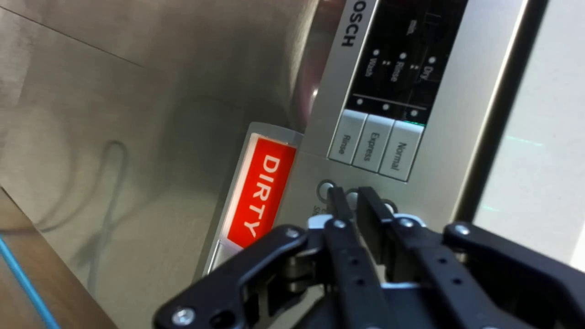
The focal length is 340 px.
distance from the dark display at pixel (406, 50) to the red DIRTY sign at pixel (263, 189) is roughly 0.12 meters
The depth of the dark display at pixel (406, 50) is 0.18 meters.
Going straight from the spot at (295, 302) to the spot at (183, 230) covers 0.18 meters.
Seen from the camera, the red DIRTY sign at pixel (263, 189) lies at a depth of 0.23 meters.
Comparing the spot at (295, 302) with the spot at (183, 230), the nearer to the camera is the spot at (295, 302).
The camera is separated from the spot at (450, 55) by 0.17 meters.
